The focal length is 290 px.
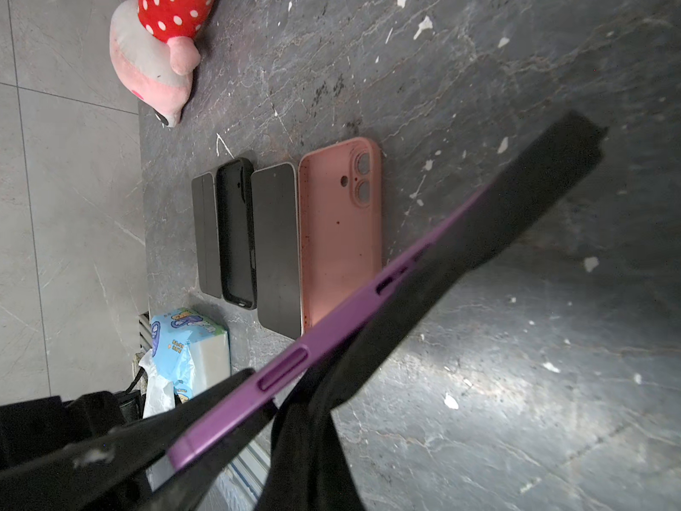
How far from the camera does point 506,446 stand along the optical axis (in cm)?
16.1

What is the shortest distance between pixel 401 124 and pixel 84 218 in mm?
692

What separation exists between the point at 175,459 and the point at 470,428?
0.512ft

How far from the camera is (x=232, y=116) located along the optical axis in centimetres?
30.9

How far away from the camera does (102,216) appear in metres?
0.58

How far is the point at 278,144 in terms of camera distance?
26.3cm

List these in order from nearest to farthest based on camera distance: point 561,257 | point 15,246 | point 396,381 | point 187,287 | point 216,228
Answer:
point 561,257 < point 396,381 < point 216,228 < point 187,287 < point 15,246

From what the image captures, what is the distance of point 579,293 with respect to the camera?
0.14 metres

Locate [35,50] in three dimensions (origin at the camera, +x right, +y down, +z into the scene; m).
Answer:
(-0.566, -0.356, 0.475)

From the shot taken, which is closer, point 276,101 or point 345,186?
point 345,186

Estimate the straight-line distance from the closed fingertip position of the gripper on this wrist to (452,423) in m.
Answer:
0.12

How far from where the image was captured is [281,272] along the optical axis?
26.9 cm

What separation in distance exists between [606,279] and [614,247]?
0.041 feet

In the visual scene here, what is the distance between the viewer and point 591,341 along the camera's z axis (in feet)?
0.45

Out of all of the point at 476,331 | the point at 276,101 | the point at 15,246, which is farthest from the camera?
the point at 15,246

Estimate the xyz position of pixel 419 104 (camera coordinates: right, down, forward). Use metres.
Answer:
(0.045, -0.083, 0.175)

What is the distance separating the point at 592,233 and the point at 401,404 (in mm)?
139

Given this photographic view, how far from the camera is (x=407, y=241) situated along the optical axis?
0.19 metres

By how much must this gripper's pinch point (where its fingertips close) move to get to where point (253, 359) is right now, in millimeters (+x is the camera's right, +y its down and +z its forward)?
(-93, 61, 226)

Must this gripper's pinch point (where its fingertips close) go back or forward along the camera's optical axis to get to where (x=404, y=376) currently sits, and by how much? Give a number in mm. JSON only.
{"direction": "forward", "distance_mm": 102}

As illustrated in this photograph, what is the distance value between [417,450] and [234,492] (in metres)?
0.32

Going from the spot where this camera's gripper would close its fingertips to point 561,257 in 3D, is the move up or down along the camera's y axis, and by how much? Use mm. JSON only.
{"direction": "up", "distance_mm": 50}

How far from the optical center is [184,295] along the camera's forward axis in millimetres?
445

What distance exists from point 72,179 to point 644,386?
0.81 meters

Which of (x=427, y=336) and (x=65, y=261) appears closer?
(x=427, y=336)

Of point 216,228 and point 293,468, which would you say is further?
point 216,228

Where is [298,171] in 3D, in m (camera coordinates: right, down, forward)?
(-0.037, -0.065, 0.237)
